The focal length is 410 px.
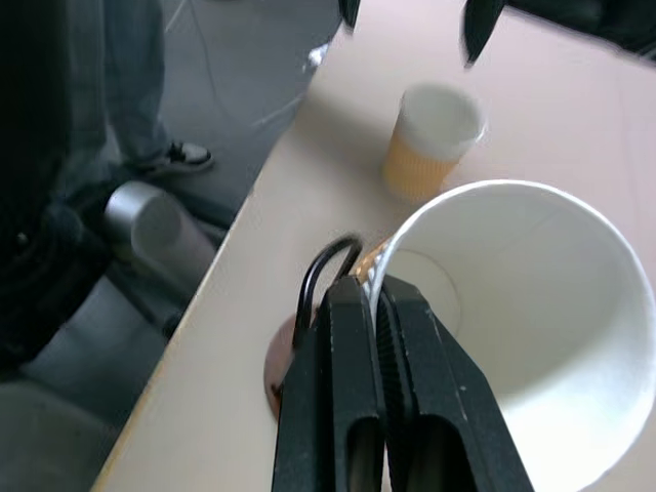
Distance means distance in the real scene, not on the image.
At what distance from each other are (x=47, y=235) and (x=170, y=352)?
0.164m

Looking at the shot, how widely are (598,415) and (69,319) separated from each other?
42.3 cm

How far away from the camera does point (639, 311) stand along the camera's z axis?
0.091 m

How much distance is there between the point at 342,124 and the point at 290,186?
0.100 m

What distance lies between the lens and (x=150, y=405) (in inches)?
10.21

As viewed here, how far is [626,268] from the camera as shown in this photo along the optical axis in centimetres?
9.0

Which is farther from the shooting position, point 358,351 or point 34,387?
point 34,387

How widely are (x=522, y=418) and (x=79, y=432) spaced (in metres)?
0.421

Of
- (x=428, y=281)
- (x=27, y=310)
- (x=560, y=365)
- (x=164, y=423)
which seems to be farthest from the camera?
(x=27, y=310)

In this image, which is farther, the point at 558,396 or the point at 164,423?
the point at 164,423

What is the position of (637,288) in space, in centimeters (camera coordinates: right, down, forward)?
(7.1, 1.0, 9.0)

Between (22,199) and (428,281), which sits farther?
(22,199)

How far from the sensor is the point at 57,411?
37.5 cm

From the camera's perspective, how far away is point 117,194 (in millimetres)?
446

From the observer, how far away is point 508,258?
11.8cm

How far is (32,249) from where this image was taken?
1.064 feet

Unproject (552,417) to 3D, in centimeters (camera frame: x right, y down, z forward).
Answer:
(5.9, 4.3, 10.2)

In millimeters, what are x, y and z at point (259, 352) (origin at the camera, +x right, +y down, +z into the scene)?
(-43, 75, 289)

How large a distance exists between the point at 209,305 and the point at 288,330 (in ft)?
0.199

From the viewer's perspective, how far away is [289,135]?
39.4 centimetres

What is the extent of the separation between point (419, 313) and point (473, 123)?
0.312 m

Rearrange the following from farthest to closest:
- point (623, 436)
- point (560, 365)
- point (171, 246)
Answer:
1. point (171, 246)
2. point (560, 365)
3. point (623, 436)

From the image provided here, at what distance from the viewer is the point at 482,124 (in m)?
0.332
